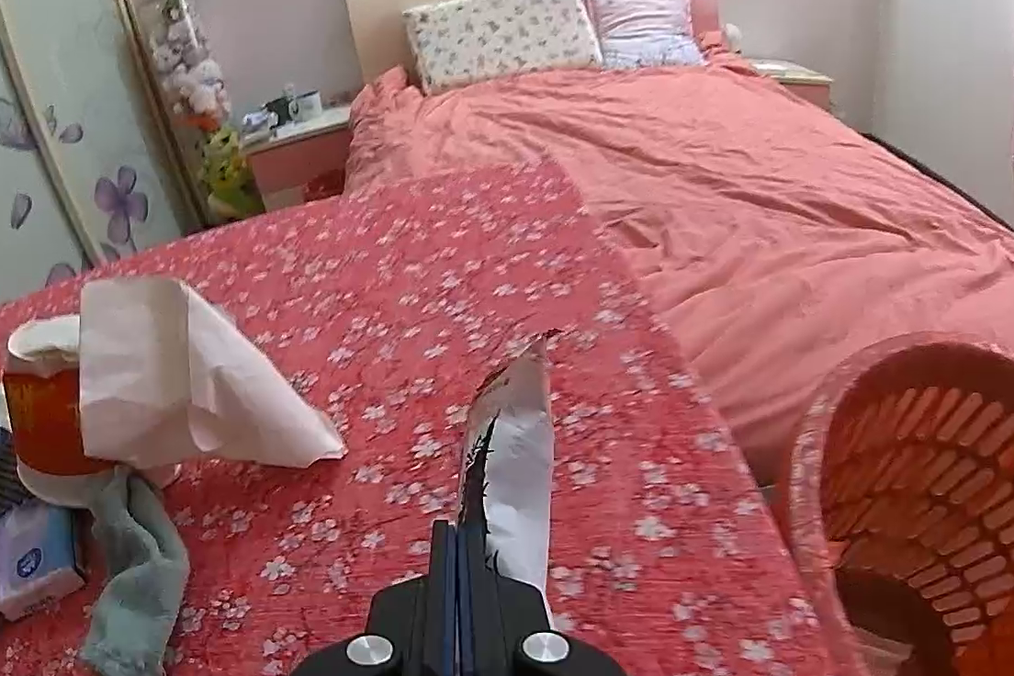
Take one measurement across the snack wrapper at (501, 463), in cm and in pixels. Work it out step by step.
True span ≈ 1.9 cm
Edges: (463, 462), (552, 466)
Apparent span = √((552 - 463)² + (466 - 462)²) = 89 px
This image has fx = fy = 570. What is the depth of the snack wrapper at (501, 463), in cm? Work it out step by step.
Distance = focal length · true span / apparent span = 570 · 1.9 / 89 = 12.2 cm
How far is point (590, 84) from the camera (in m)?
1.567
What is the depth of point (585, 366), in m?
0.261
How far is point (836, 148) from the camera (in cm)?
106.7
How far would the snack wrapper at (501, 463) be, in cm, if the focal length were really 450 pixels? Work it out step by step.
Distance = focal length · true span / apparent span = 450 · 1.9 / 89 = 9.6 cm
